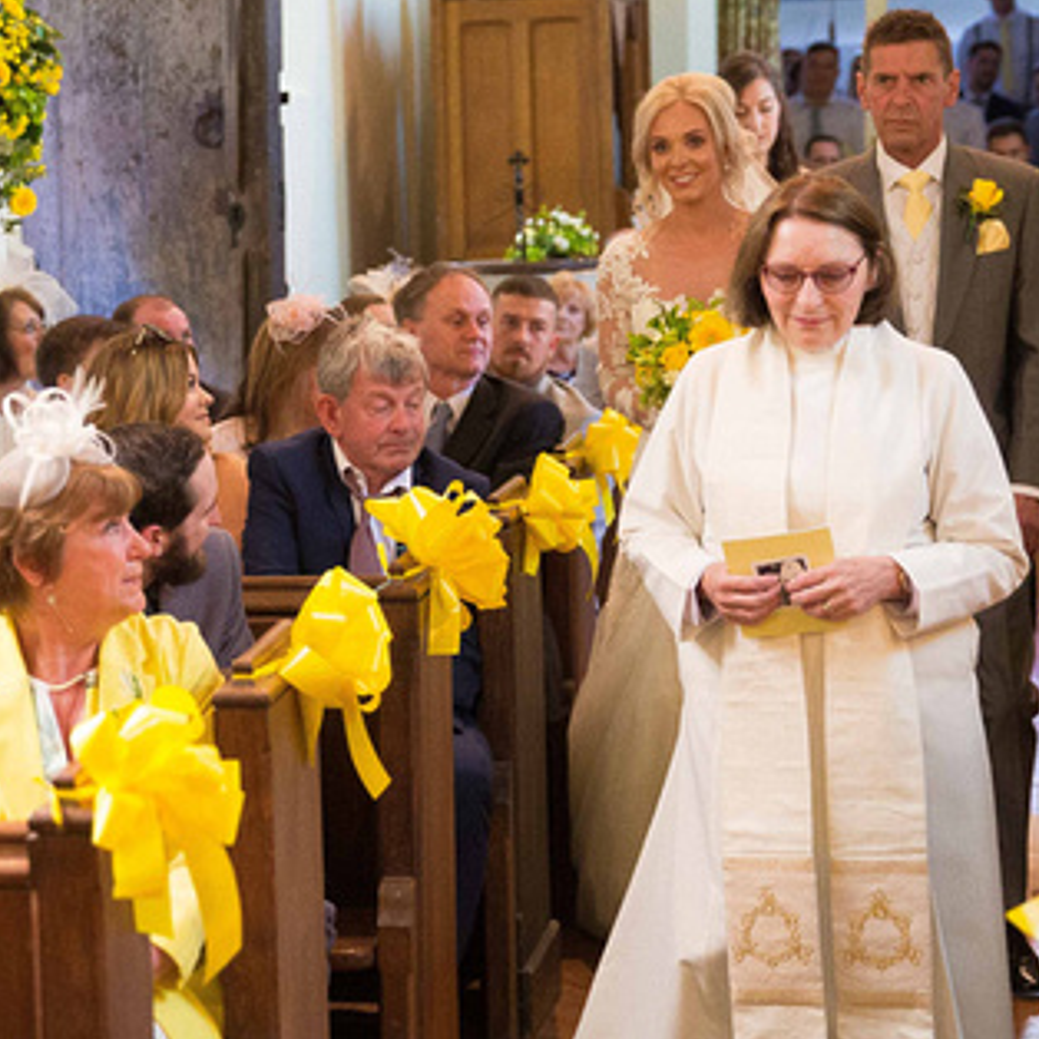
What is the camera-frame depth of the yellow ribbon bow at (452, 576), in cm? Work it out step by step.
Edge pixels: (387, 494), (456, 652)
Actual size parallel to the image plane ≈ 30.6 cm
Size in the image = √((456 − 387)² + (652 − 494)²) = 172 px
Focal length ≈ 2520 px
Depth = focal length × actual size / size in the image = 2520 × 30.6 / 172 = 448.3 cm
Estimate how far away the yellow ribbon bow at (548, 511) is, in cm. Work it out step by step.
Edge pixels: (535, 463), (534, 569)
Actual size parallel to the image plane ≈ 22.5 cm
Size in the image = √((535 − 534)² + (569 − 463)²) = 106 px
Depth = focal length × actual size / size in the image = 2520 × 22.5 / 106 = 534.9 cm
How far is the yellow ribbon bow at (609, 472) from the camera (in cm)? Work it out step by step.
Edge pixels: (566, 440), (618, 504)
Actual size parallel to the image plane ≈ 19.0 cm
Size in the image = √((618 − 566)² + (504 − 440)²) = 82 px
Depth = focal length × actual size / size in the image = 2520 × 19.0 / 82 = 583.9 cm
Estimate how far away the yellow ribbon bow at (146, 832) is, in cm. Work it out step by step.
Edge pixels: (106, 710), (213, 980)
Actual size parallel to the image plane ≈ 30.7 cm
Size in the image = √((213 − 106)² + (980 − 710)²) = 290 px
Depth = focal length × actual size / size in the image = 2520 × 30.7 / 290 = 266.8 cm
